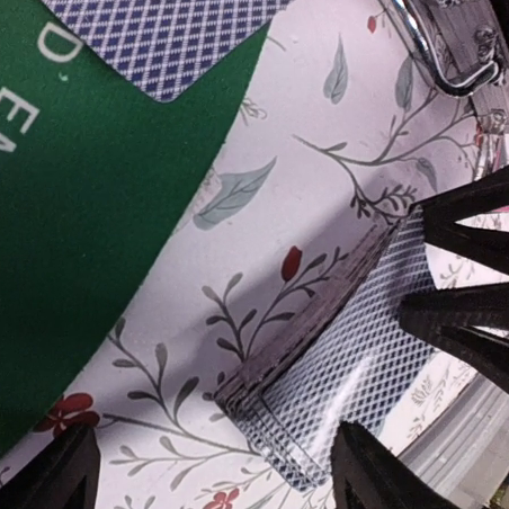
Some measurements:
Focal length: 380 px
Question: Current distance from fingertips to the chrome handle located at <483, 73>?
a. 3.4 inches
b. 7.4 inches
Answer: b

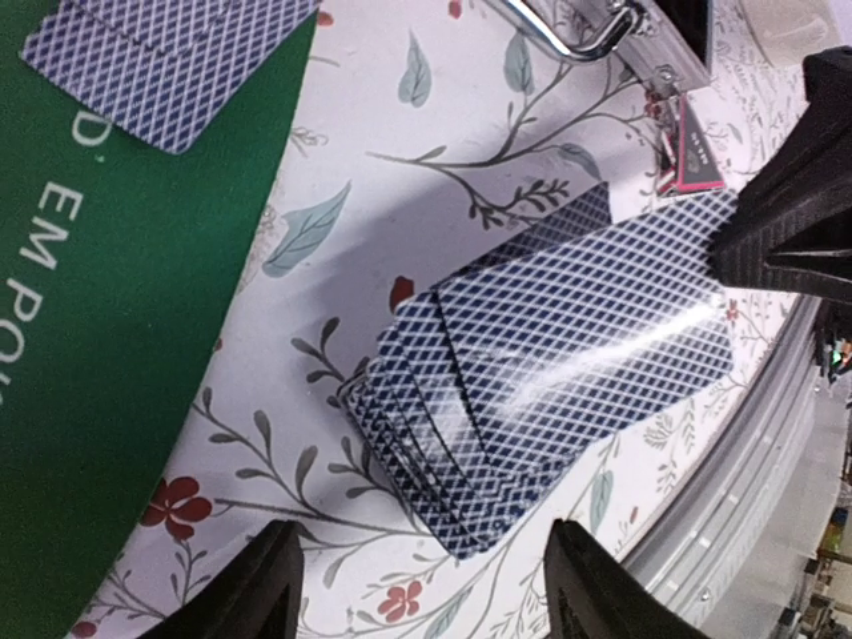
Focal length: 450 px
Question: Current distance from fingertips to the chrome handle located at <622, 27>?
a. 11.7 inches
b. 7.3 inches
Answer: b

